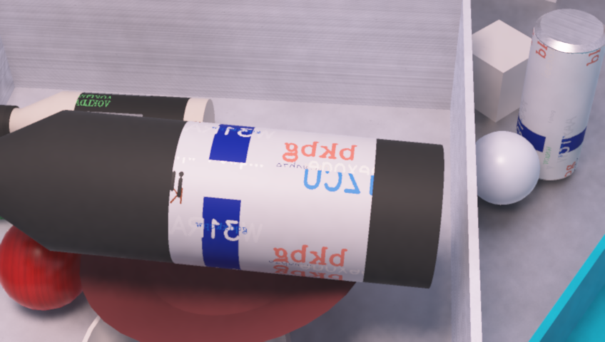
[INFO] the cube near [499, 69] observed depth: 0.808 meters
[INFO] the can near [561, 87] camera depth: 0.719 meters
[INFO] the ball near [505, 167] range from camera: 0.731 meters
[INFO] far object pixel [552, 75] vs pixel [232, 219]: pixel [552, 75]
[INFO] pixel [181, 226] distance to camera: 0.566 meters
[INFO] further back: pixel [584, 60] or pixel [120, 239]: pixel [584, 60]
[INFO] pixel [374, 178] z-depth: 0.561 meters
[INFO] lens-to-pixel [341, 276] distance: 0.582 meters
